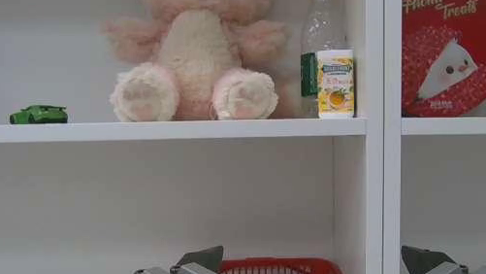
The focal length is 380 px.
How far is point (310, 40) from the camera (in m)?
0.486
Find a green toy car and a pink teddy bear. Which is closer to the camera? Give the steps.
Green toy car: pixel (39, 115), depth ≈ 43.6 cm
Pink teddy bear: pixel (193, 35), depth ≈ 50.0 cm
Depths: 43.6 < 50.0
Closer to the camera: green toy car
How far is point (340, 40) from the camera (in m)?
0.487
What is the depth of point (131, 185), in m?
0.633
